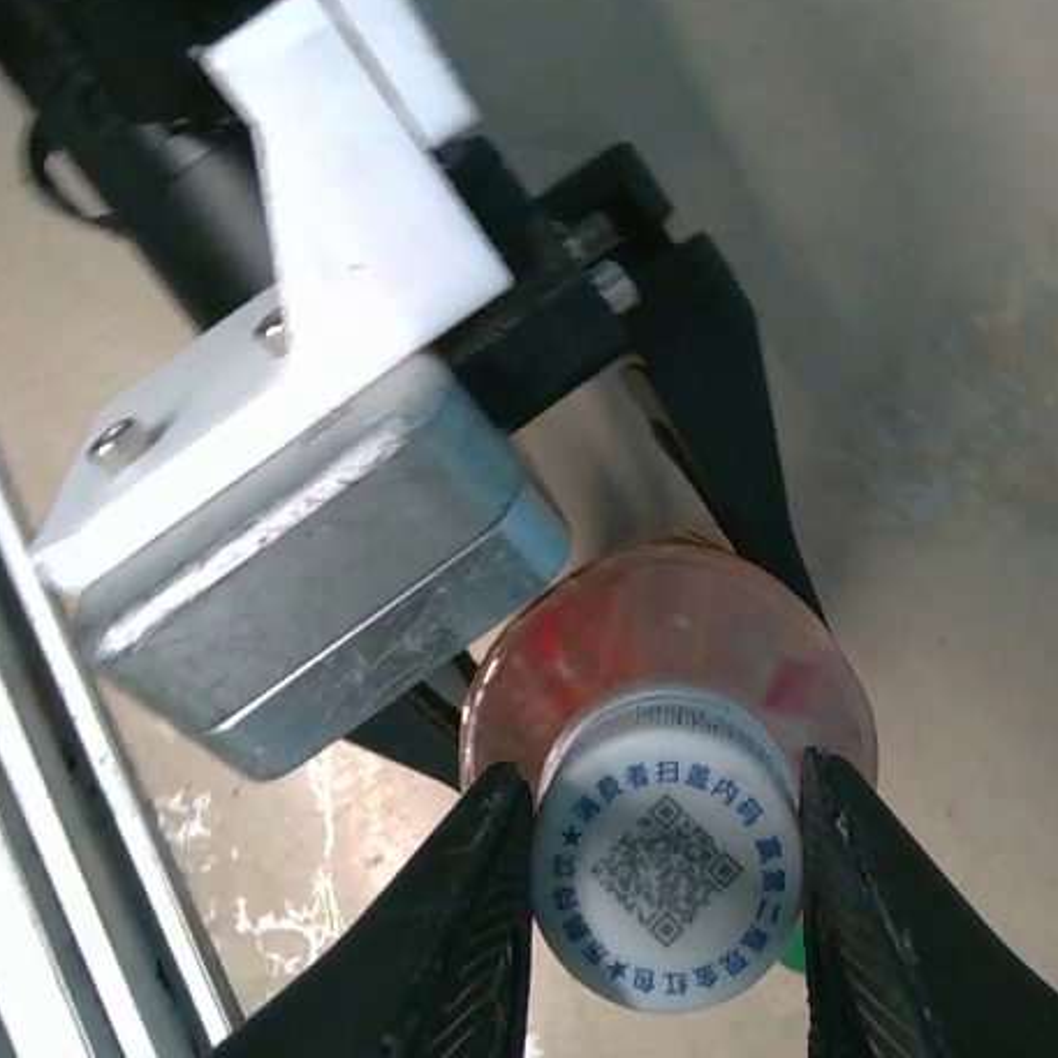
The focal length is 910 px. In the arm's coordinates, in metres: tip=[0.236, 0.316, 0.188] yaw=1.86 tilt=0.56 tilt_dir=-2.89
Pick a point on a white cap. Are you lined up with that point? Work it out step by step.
White cap: at (667, 876)
Going straight down, the gripper lands at: (669, 806)
Offset right in the image ≈ -0.001 m
Offset up in the image ≈ -0.006 m
Image right, in the arm's axes = (cos(yaw), sin(yaw)) = (cos(1.86), sin(1.86)) = (-0.285, 0.958)
Image up, in the arm's axes = (-sin(yaw), cos(yaw)) = (-0.958, -0.285)
Move = offset right · image right + offset up · image up = -0.001 · (-0.285, 0.958) + (-0.006) · (-0.958, -0.285) = (0.006, 0.001) m
Goal = tip + move = (0.236, 0.316) + (0.006, 0.001) = (0.242, 0.317) m
Distance to move = √(0.006² + 0.001²) = 0.006 m
Lined up (within 0.02 m)? 0.006 < 0.02, so yes
